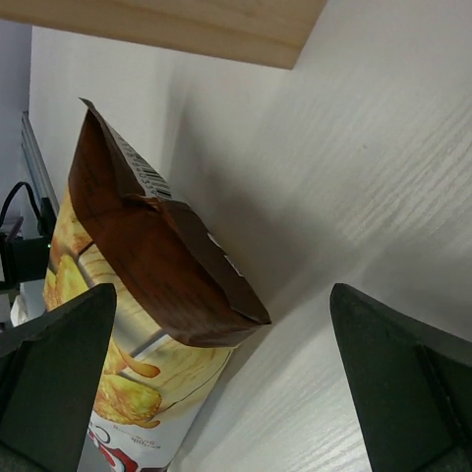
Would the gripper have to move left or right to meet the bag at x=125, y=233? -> left
